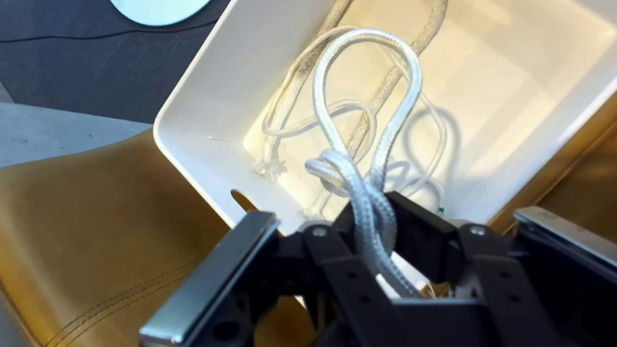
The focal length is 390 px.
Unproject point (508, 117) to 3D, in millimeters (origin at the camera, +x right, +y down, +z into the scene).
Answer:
(214, -60, 418)

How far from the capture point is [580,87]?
387mm

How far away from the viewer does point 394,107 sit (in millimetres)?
459

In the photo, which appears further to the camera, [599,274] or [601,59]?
[601,59]

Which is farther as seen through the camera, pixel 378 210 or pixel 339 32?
pixel 339 32

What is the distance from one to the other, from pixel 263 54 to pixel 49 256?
289mm

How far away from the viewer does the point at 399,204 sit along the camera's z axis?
15.5cm

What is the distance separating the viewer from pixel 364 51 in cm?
47.3

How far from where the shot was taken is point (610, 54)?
1.232 feet

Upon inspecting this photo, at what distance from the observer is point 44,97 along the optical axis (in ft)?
5.345

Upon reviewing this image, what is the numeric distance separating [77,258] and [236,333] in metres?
0.297

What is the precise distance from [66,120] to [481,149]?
2.350 ft

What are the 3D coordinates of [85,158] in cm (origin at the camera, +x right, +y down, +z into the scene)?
(-24.2, -1.6, 42.5)

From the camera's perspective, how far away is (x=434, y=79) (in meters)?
0.444

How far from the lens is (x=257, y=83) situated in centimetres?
47.5

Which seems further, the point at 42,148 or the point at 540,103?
the point at 42,148

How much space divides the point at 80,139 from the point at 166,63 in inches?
32.29
